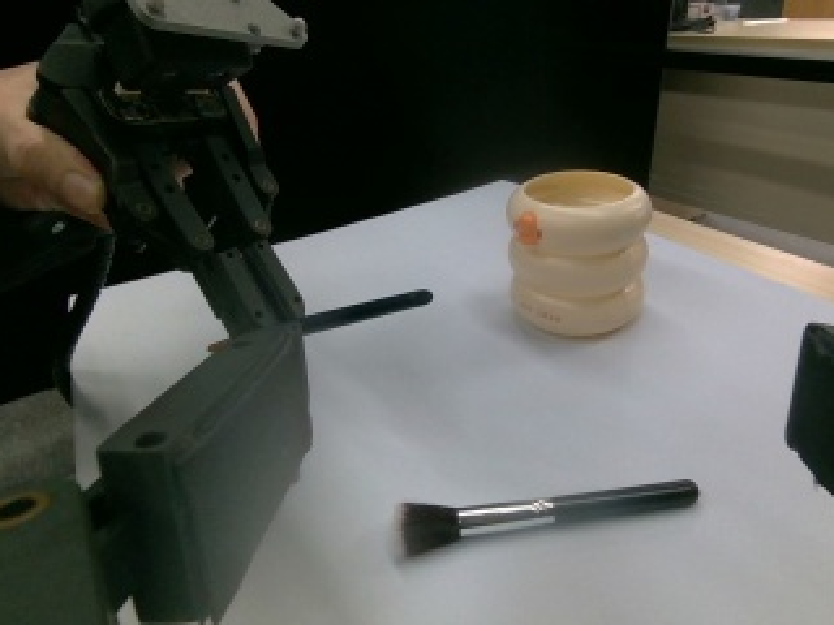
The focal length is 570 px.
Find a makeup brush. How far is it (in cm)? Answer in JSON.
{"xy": [433, 527], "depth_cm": 26.2}
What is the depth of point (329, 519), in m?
0.28
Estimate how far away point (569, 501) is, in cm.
27.3
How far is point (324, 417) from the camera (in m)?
0.35
